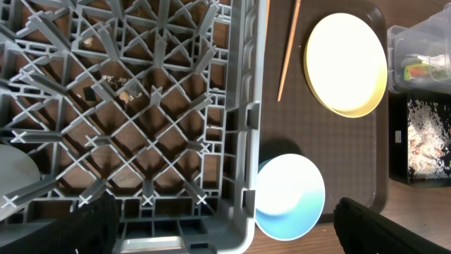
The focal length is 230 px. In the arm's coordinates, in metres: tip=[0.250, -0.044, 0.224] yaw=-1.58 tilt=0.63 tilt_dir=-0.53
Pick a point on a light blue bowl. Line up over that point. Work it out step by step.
Light blue bowl: at (285, 226)
Going straight down, the gripper lands at: (169, 165)
Gap right in the image ≈ 0.166 m
Gap up in the image ≈ -0.091 m
Image right, in the arm's axes = (cos(yaw), sin(yaw)) = (cos(-1.58), sin(-1.58)) = (-0.009, -1.000)
Image up, in the arm's axes = (-sin(yaw), cos(yaw)) = (1.000, -0.009)
Move = gap right × image right + gap up × image up = 0.166 × (-0.009, -1.000) + (-0.091) × (1.000, -0.009) = (-0.092, -0.165) m
Target = tip + move = (0.250, -0.044) + (-0.092, -0.165) = (0.158, -0.209) m
Distance to move = √((-0.092)² + (-0.165)²) = 0.189 m
Lined up before moving (within 0.02 m)? 0.189 ≥ 0.02, so no
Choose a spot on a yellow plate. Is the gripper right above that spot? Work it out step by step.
Yellow plate: at (345, 63)
Going straight down, the gripper lands at: (169, 165)
Gap right in the image ≈ 0.308 m
Gap up in the image ≈ 0.178 m
Image right, in the arm's axes = (cos(yaw), sin(yaw)) = (cos(-1.58), sin(-1.58)) = (-0.009, -1.000)
Image up, in the arm's axes = (-sin(yaw), cos(yaw)) = (1.000, -0.009)
Move = gap right × image right + gap up × image up = 0.308 × (-0.009, -1.000) + 0.178 × (1.000, -0.009) = (0.175, -0.310) m
Target = tip + move = (0.250, -0.044) + (0.175, -0.310) = (0.425, -0.354) m
Distance to move = √(0.175² + (-0.310)²) = 0.356 m
Lined up (within 0.02 m)? 0.356 ≥ 0.02, so no
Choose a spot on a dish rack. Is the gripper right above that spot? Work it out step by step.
Dish rack: at (110, 62)
Going straight down, the gripper lands at: (169, 165)
Gap right in the image ≈ -0.078 m
Gap up in the image ≈ 0.129 m
Image right, in the arm's axes = (cos(yaw), sin(yaw)) = (cos(-1.58), sin(-1.58)) = (-0.009, -1.000)
Image up, in the arm's axes = (-sin(yaw), cos(yaw)) = (1.000, -0.009)
Move = gap right × image right + gap up × image up = -0.078 × (-0.009, -1.000) + 0.129 × (1.000, -0.009) = (0.130, 0.077) m
Target = tip + move = (0.250, -0.044) + (0.130, 0.077) = (0.380, 0.033) m
Distance to move = √(0.130² + 0.077²) = 0.151 m
Lined up (within 0.02 m)? 0.151 ≥ 0.02, so no
